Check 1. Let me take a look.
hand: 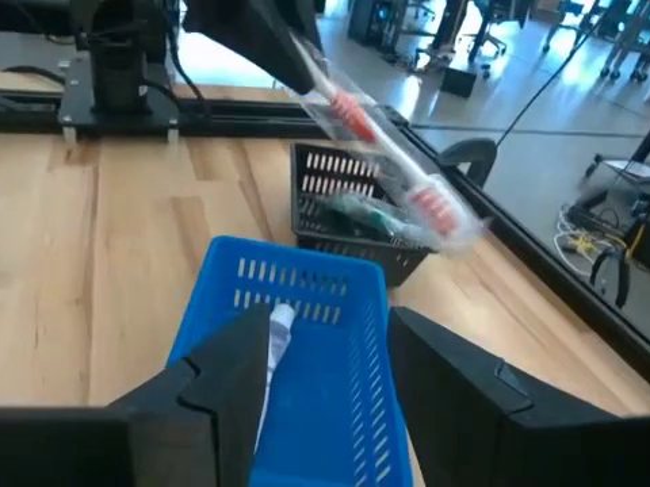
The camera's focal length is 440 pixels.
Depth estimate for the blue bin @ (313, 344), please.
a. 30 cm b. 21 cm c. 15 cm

a.

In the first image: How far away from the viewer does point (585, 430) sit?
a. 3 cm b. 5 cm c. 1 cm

b.

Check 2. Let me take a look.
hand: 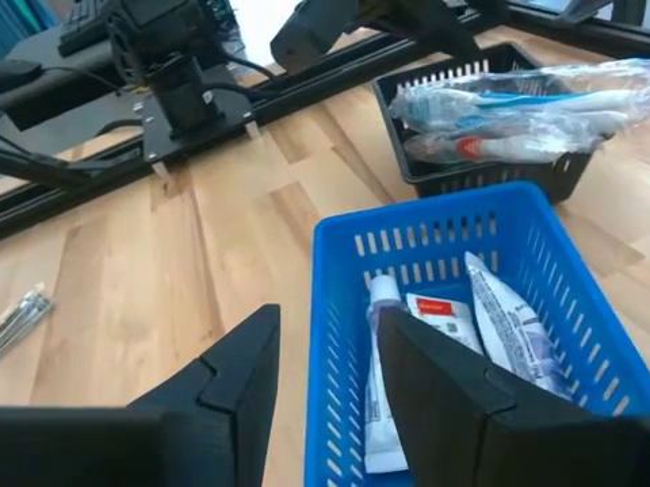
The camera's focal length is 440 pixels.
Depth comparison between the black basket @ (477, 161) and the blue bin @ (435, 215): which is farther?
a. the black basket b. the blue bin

a.

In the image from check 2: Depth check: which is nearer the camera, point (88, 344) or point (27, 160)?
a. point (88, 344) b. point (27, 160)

a.

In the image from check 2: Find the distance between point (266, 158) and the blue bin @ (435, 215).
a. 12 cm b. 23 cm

b.

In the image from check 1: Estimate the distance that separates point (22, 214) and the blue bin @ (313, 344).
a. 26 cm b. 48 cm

a.

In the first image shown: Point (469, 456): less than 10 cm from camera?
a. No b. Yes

b.

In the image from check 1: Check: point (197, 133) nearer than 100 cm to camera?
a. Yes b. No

a.

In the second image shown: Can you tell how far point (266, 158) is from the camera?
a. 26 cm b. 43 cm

b.

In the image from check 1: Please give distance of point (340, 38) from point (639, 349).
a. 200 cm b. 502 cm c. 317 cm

b.

